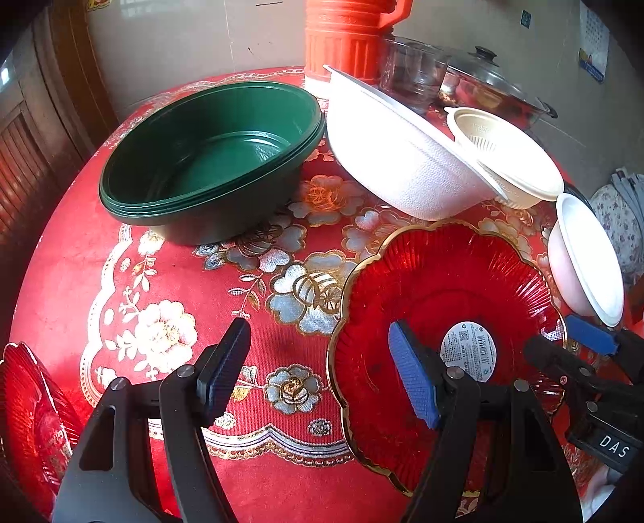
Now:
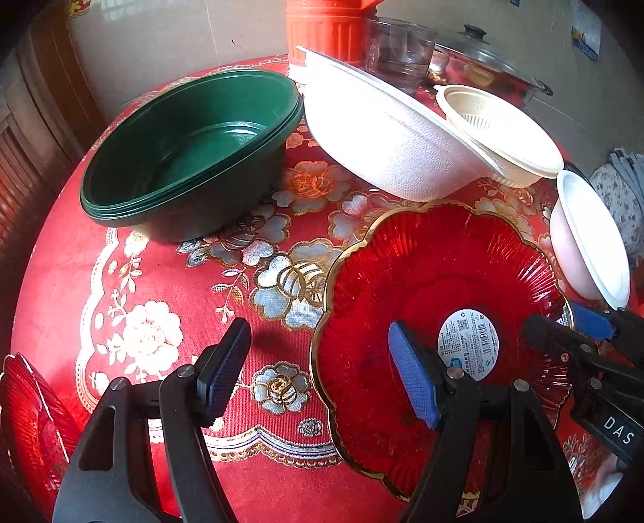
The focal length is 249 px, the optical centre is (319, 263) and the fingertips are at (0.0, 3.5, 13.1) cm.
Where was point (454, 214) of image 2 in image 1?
[459, 233]
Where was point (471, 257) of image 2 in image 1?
[474, 274]
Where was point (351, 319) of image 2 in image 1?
[363, 327]
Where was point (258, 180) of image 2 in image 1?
[277, 192]
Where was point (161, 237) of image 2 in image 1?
[178, 239]
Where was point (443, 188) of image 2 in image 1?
[451, 208]
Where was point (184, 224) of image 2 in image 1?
[202, 228]
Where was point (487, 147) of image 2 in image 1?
[493, 170]
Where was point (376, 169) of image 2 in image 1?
[393, 189]
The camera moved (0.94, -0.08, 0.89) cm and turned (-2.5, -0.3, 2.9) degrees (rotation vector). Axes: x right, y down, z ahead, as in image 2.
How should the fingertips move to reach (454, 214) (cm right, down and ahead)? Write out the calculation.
Match in image 1: (459, 233)
Lens distortion: too large to triangulate
Estimated depth: about 13.1 cm
Right of the camera: about 8.1 cm
Down from the camera: about -2.9 cm
Offset = (right, down, depth) - fingertips = (8.1, -2.9, 13.1) - (0.0, 3.5, 13.1) = (8.1, -6.4, 0.0) cm
If I closed now, would that point be between the fingertips? no
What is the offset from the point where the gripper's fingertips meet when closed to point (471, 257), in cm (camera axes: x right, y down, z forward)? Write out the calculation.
Match in image 1: (474, 274)
Lens distortion: too large to triangulate
Estimated depth: about 13.6 cm
Right of the camera: about 9.7 cm
Down from the camera: about -0.4 cm
Offset = (right, down, depth) - fingertips = (9.7, -0.4, 13.6) - (0.0, 3.5, 13.1) = (9.7, -3.9, 0.5) cm
If I closed now, would that point be between the fingertips? no
